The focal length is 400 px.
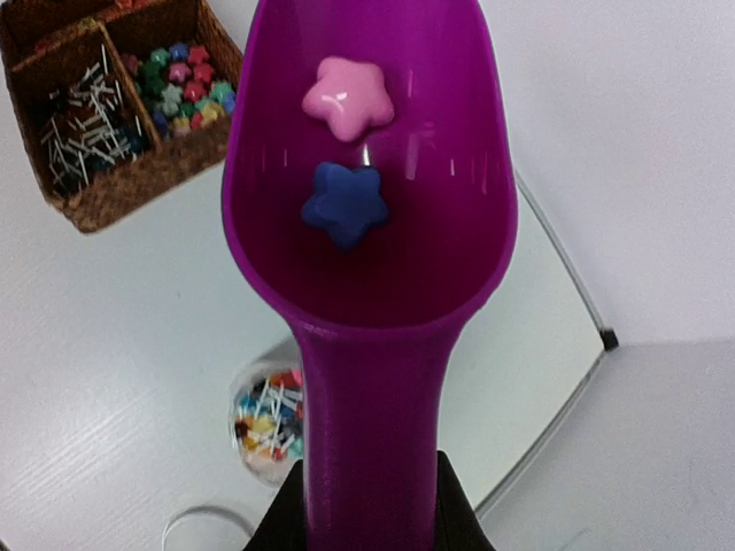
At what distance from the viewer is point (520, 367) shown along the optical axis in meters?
0.419

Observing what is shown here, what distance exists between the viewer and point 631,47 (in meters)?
0.269

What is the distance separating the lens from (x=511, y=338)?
1.381 feet

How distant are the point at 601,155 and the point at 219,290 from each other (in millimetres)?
419

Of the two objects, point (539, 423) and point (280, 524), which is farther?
point (539, 423)

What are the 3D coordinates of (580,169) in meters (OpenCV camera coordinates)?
(0.260, -0.126, 0.404)

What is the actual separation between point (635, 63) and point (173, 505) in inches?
23.08

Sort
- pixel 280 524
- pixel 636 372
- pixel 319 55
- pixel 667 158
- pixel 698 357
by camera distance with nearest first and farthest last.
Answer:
pixel 280 524 < pixel 319 55 < pixel 667 158 < pixel 698 357 < pixel 636 372

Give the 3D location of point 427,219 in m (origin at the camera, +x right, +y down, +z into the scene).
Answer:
(0.017, -0.014, 0.096)

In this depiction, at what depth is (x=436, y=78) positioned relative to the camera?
96 mm

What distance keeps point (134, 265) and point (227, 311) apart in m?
0.092

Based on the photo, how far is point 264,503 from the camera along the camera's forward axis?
30.5 cm

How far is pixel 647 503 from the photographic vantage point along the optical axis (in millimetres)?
261

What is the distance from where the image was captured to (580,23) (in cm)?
29.4

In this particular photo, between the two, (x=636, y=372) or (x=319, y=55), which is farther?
(x=636, y=372)

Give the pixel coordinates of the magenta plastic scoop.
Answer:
[442,230]

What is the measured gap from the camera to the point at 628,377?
0.427 meters

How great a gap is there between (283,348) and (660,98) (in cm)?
43.0
